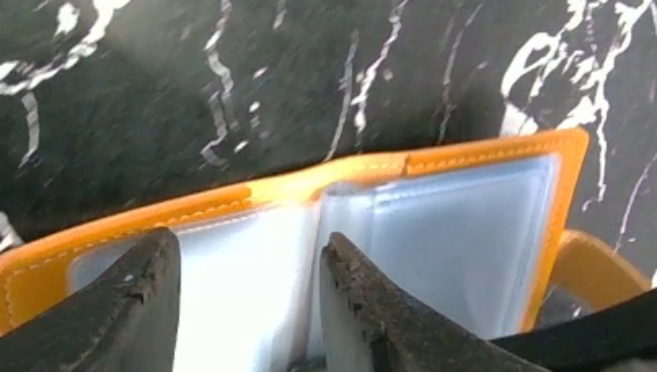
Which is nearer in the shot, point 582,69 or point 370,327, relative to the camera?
point 370,327

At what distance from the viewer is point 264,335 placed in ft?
0.59

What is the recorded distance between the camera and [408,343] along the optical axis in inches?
3.43

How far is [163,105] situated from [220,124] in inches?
0.58

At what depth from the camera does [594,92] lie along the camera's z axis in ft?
0.75

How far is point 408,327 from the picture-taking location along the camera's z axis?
94 mm

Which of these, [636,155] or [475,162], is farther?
[636,155]

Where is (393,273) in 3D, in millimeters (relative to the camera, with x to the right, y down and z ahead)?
(17, 23, 194)

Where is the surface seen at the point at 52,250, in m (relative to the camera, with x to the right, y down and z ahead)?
(-0.054, 0.013, 0.133)

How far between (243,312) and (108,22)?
8.1 cm

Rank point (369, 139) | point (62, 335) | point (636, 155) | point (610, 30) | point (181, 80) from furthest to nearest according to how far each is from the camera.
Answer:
point (636, 155) → point (610, 30) → point (369, 139) → point (181, 80) → point (62, 335)

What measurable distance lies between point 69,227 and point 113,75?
1.27 inches

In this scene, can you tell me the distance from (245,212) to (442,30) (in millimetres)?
66

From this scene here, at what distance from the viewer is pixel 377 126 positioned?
0.577ft

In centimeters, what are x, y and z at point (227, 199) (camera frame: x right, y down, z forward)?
(-2.3, 0.3, 15.5)

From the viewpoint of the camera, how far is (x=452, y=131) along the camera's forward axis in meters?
0.20

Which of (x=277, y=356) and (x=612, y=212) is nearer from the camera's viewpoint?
(x=277, y=356)

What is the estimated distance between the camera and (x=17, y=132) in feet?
0.39

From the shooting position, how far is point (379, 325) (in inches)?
3.65

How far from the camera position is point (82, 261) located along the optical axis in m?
0.14

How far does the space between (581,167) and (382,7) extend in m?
0.12

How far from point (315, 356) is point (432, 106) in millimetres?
75

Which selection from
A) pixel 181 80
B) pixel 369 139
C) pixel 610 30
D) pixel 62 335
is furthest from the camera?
pixel 610 30
